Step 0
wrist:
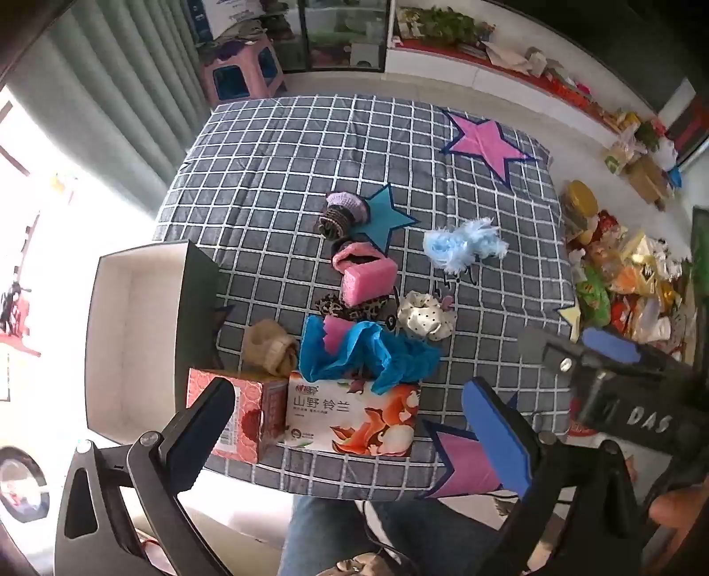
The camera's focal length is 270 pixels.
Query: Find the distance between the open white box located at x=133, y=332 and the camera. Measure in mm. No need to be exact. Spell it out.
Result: three hundred sixty-one millimetres
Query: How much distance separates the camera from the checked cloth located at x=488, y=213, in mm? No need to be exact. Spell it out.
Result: four hundred fourteen millimetres
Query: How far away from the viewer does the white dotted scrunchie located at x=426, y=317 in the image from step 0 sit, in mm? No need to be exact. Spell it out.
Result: three hundred sixteen millimetres
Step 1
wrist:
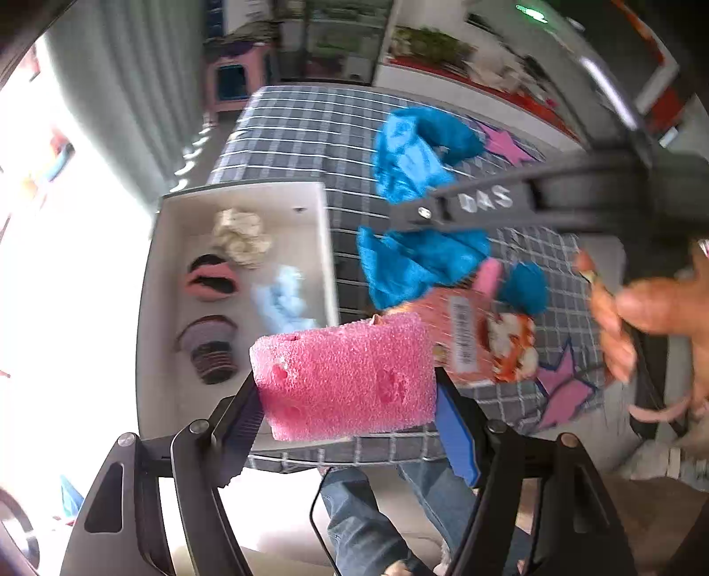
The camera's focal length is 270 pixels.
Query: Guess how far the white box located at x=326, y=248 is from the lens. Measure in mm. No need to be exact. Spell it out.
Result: two hundred seventy-eight millimetres
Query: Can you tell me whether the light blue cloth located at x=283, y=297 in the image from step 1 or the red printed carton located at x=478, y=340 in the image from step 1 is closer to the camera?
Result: the red printed carton
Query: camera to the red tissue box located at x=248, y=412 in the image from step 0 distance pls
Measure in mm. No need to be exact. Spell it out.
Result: two hundred seven millimetres
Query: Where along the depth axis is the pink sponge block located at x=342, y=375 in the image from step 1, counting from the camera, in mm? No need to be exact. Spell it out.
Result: ninety-seven millimetres
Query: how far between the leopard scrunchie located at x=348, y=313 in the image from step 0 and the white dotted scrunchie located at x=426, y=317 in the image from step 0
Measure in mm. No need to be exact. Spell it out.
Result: ninety-four millimetres
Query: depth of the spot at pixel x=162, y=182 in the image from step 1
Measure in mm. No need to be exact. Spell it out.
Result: eight hundred three millimetres
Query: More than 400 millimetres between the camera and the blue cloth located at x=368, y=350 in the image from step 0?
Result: no
